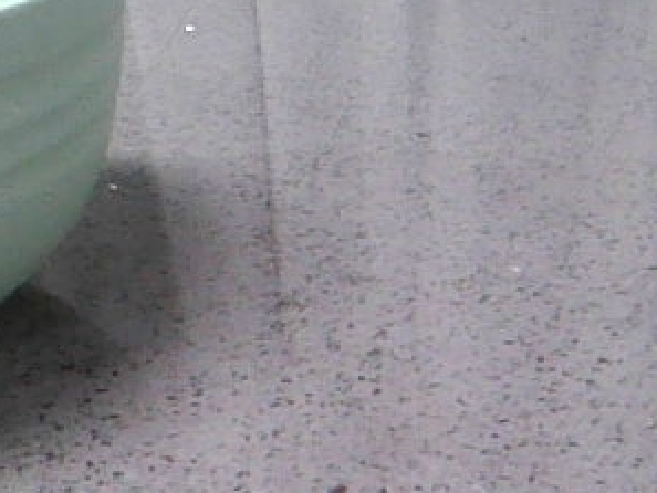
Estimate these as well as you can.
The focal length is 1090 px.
Compare the depth of pixel column 558, row 284 and pixel column 635, row 138. Which is farther?
A: pixel column 635, row 138
B: pixel column 558, row 284
A
Tell me which of pixel column 295, row 295 and pixel column 399, row 113 sits nearer to the lens.
A: pixel column 399, row 113
B: pixel column 295, row 295
B
Find the depth of pixel column 629, row 261.
A: 50 cm
B: 32 cm
B
From where this photo was taken, how far away is pixel column 558, row 173?
A: 22 cm
B: 38 cm
B
What is the direct line distance between pixel column 399, row 113 and pixel column 193, row 410?
A: 21 cm
B: 37 cm
C: 12 cm
A
Determine the distance from pixel column 558, row 173 to pixel column 635, row 138.
A: 2 cm
B: 4 cm
C: 3 cm
B
Along the viewing direction, how far away is pixel column 193, row 410?
A: 26 cm
B: 6 cm
C: 3 cm
D: 13 cm
A
